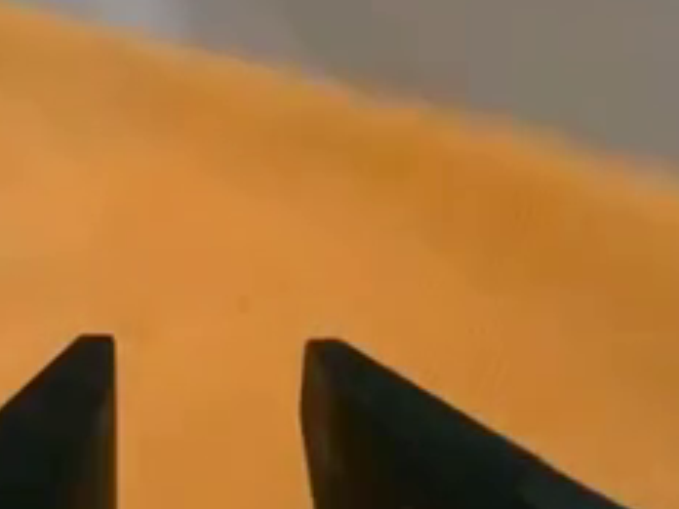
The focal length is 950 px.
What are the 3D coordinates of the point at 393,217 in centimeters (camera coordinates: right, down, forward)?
(1.1, -0.8, 22.1)

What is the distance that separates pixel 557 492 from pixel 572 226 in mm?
148

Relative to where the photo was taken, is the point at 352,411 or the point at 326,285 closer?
the point at 352,411

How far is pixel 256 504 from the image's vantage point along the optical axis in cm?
18.4

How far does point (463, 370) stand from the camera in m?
0.200

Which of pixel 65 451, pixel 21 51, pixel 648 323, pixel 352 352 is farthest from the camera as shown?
pixel 21 51

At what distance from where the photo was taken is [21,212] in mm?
228

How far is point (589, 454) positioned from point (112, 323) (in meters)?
0.099

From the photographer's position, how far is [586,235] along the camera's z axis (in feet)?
0.704

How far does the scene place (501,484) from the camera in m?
0.074

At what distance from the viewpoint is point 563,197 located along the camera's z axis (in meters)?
0.219

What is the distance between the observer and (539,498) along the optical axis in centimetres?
7.2

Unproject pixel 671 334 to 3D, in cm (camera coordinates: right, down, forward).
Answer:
(6.2, 1.5, 20.1)

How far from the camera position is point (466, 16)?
10.31 inches

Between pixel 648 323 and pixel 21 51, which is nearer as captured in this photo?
pixel 648 323

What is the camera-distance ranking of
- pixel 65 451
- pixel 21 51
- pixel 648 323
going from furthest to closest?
pixel 21 51, pixel 648 323, pixel 65 451

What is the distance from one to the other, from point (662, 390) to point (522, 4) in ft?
0.377

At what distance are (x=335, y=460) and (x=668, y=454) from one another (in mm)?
112

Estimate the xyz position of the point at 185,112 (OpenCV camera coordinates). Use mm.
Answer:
(-40, -37, 244)

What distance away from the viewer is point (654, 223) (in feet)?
0.705

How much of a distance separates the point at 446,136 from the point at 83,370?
15.5 centimetres

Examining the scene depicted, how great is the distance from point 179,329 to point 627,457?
0.090 meters

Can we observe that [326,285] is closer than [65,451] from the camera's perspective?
No
